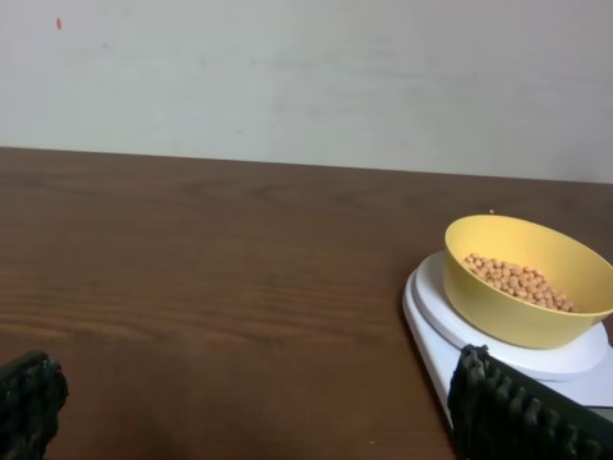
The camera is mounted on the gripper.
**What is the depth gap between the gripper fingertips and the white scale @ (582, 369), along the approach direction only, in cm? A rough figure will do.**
14 centimetres.

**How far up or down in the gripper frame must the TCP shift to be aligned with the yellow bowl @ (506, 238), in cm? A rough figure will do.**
Down by 9 centimetres.

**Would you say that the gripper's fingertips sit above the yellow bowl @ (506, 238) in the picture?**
No.

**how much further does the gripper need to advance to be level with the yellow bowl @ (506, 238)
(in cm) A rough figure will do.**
24 centimetres.

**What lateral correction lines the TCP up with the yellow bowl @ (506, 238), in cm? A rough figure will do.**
Right by 21 centimetres.

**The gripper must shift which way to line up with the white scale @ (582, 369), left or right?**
Right.

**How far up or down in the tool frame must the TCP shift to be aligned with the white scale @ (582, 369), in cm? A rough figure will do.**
Down by 13 centimetres.

